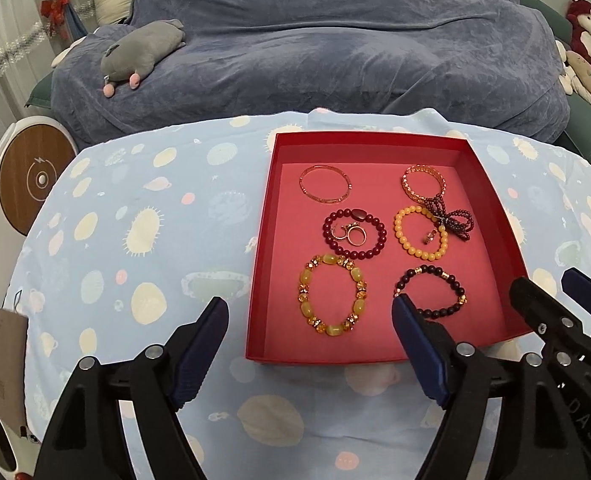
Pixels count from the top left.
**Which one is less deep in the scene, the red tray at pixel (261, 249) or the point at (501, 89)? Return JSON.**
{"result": "red tray at pixel (261, 249)"}

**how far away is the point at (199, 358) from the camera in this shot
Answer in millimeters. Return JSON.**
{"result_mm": 84}

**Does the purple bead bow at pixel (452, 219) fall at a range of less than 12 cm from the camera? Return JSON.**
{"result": false}

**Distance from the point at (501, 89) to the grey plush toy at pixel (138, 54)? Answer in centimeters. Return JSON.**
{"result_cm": 131.9}

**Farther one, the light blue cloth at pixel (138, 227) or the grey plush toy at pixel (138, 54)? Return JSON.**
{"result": "grey plush toy"}

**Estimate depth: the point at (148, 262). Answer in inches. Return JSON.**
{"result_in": 10.3}

